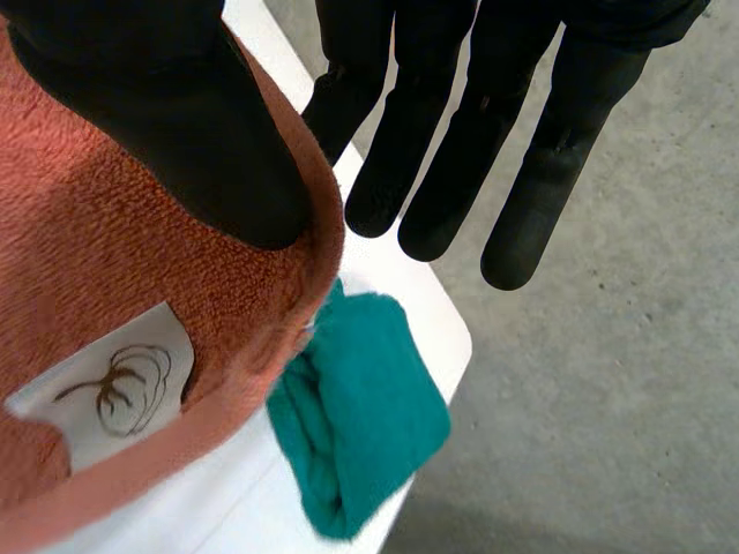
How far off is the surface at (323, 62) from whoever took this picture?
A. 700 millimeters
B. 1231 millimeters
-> A.
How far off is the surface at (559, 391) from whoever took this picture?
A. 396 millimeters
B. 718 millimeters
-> B.
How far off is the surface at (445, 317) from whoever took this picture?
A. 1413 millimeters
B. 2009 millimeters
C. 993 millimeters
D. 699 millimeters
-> D.
